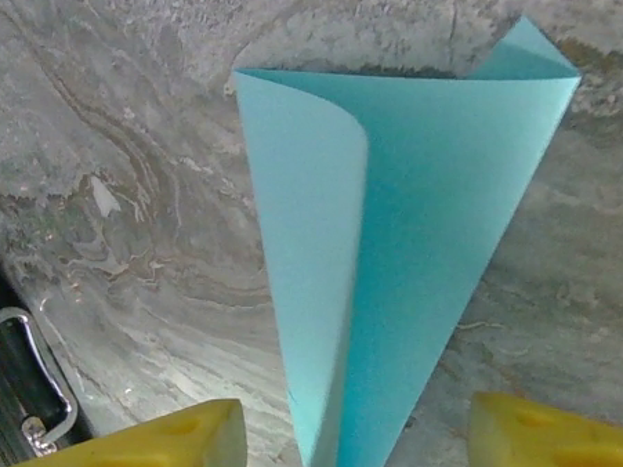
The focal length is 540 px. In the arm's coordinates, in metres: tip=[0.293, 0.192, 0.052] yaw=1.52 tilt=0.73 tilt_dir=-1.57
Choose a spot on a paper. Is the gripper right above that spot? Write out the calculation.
Paper: at (419, 203)
Going straight down, the gripper lands at: (467, 320)
Offset right in the picture ≈ -0.010 m
Offset up in the picture ≈ 0.027 m
Picture right, in the arm's axes = (cos(yaw), sin(yaw)) = (cos(1.52), sin(1.52)) = (0.051, 0.999)
Picture up, in the arm's axes = (-sin(yaw), cos(yaw)) = (-0.999, 0.051)
Move = offset right * picture right + offset up * picture up = -0.010 * (0.051, 0.999) + 0.027 * (-0.999, 0.051) = (-0.027, -0.009) m
Target = tip + move = (0.293, 0.192) + (-0.027, -0.009) = (0.266, 0.183) m
Length of the move = sqrt((-0.027)^2 + (-0.009)^2) = 0.028 m
Lined up (within 0.02 m)? 0.028 >= 0.02, so no
